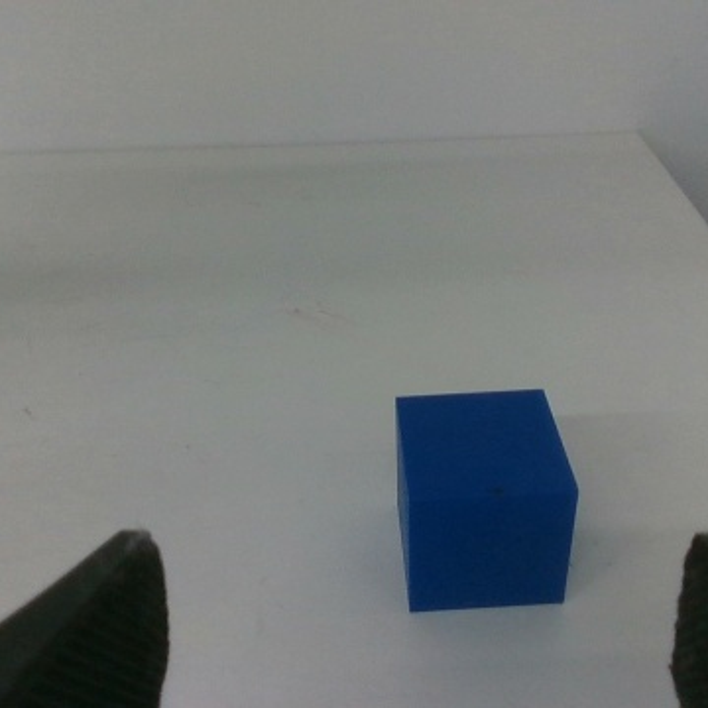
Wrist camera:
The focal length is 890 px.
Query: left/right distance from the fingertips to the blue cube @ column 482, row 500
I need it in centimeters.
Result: Right 2.4 cm
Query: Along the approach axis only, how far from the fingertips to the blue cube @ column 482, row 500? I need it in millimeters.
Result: 129 mm
